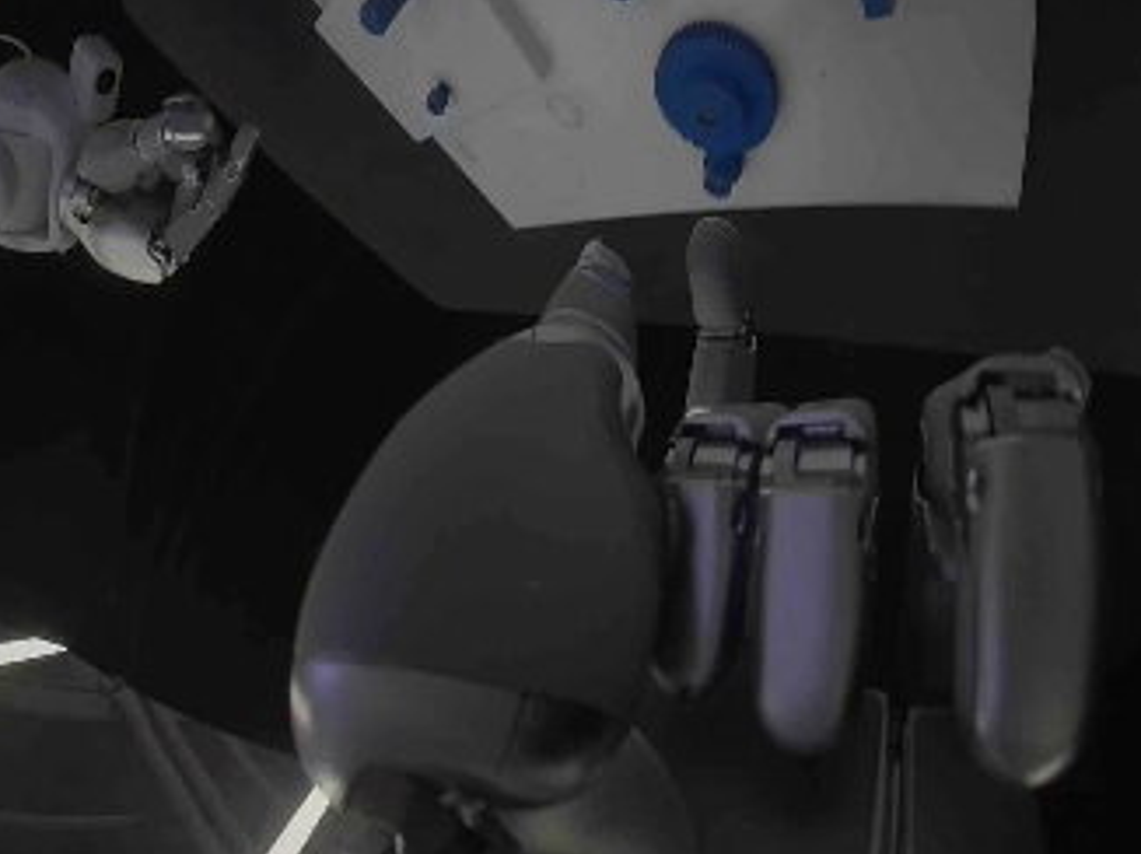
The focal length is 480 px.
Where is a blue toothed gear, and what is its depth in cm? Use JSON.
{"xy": [715, 85], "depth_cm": 19.5}
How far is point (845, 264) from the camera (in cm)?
28.9
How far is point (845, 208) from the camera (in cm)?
25.1
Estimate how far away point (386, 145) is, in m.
0.375
